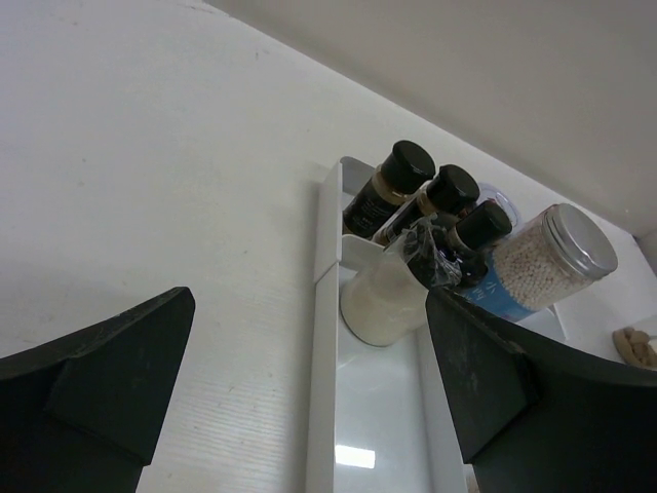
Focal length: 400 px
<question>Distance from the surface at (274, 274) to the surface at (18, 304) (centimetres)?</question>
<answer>16.8 cm</answer>
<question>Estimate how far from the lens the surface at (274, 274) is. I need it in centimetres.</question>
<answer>32.6 cm</answer>
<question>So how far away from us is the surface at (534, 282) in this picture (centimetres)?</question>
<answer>28.4 cm</answer>
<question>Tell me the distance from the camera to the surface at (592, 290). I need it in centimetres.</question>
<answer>58.0 cm</answer>
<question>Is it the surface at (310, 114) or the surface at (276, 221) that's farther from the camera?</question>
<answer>the surface at (310, 114)</answer>
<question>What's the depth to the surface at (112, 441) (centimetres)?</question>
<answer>9.5 cm</answer>
